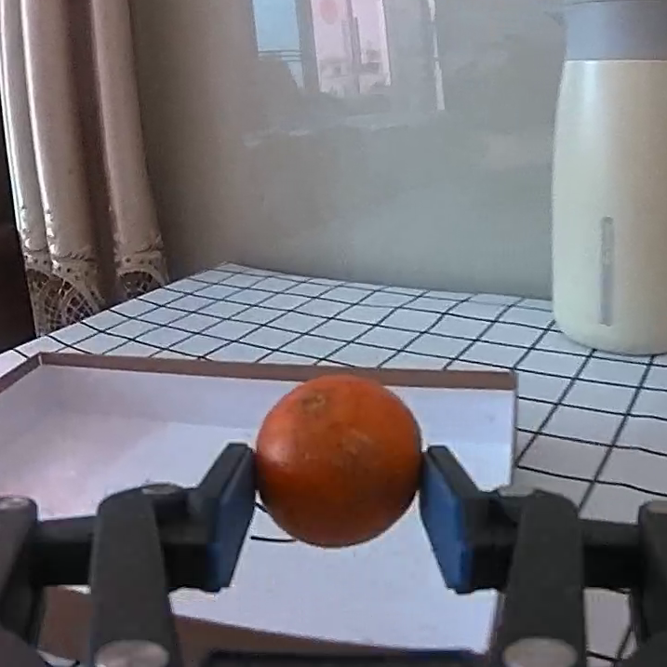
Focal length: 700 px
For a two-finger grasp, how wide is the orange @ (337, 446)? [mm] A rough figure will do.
~32 millimetres
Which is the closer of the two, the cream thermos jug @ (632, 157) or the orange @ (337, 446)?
the orange
